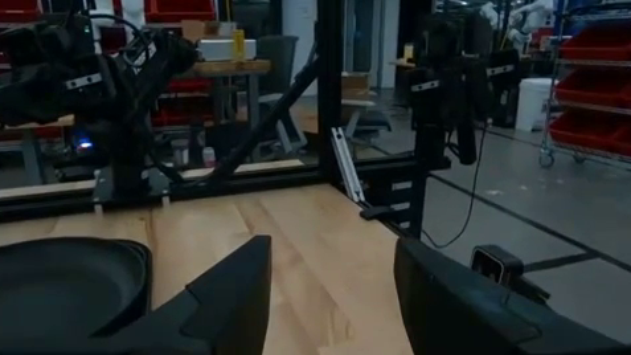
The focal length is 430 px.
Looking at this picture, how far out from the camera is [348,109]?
3.021 meters

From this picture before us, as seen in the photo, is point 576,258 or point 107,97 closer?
point 107,97

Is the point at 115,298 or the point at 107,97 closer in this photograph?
the point at 115,298

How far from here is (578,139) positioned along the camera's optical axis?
3.500m

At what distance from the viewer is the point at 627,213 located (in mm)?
2847

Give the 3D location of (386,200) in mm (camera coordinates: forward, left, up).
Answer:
(883, -145, -48)

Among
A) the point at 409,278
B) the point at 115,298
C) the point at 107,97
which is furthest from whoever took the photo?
the point at 107,97

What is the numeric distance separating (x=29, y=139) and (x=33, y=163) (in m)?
0.151

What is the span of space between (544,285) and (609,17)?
259.5 cm

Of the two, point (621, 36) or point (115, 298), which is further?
point (621, 36)

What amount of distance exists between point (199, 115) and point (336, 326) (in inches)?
123.69

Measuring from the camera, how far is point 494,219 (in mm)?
2767

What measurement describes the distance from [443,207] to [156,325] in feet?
9.971

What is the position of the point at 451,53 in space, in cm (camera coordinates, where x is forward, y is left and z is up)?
(73.0, -22.8, 20.8)

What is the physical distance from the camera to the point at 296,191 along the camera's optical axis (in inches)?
31.34

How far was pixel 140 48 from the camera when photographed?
0.731 m

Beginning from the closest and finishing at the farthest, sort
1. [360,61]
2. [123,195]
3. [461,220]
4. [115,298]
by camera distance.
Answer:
[115,298], [123,195], [461,220], [360,61]

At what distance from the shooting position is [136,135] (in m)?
0.690

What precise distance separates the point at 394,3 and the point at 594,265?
13.211 ft

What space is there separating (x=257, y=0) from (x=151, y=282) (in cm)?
525.9

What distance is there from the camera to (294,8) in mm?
5319

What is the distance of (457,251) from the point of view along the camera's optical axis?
2.356 meters

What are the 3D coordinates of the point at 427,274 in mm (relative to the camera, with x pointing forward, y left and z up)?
(87, -23, -20)
